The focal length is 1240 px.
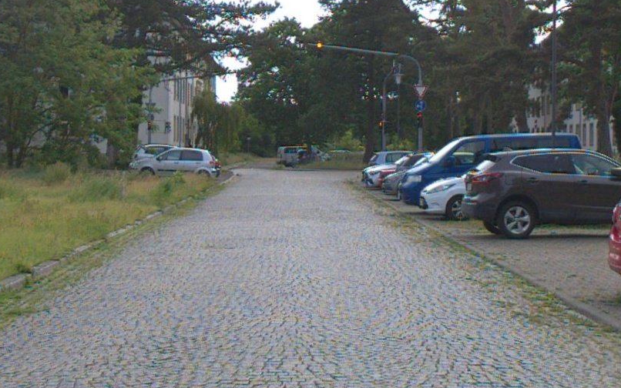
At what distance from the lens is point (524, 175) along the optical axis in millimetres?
22903

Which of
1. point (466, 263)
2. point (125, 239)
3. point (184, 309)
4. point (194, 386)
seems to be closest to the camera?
point (194, 386)

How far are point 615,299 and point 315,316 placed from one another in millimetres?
4078

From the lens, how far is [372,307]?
12.3 metres

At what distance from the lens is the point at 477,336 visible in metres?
10.5

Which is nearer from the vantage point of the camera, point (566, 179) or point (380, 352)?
point (380, 352)

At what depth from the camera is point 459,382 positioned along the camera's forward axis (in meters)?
8.51

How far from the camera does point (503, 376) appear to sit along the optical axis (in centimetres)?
875

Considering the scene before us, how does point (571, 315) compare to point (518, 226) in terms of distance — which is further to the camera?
point (518, 226)

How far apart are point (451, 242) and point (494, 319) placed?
11.1 metres

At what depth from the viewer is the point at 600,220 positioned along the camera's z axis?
23.0 meters

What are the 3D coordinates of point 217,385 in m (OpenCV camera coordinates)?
(-0.61, 1.20, 8.25)

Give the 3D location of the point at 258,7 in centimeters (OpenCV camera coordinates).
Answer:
(-317, -1085, 7534)

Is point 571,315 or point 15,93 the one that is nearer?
point 571,315

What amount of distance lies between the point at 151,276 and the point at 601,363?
24.2 ft

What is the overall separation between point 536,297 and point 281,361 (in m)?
5.83

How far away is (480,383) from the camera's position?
8.42m

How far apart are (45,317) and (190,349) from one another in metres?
3.10

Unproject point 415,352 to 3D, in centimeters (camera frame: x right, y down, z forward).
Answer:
(80, 115, 958)

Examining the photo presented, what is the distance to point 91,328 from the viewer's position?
11368 mm

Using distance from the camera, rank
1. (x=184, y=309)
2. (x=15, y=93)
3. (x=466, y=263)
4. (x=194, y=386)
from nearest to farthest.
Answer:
(x=194, y=386), (x=184, y=309), (x=466, y=263), (x=15, y=93)

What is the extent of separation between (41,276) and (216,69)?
62.1m

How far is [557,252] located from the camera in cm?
2001
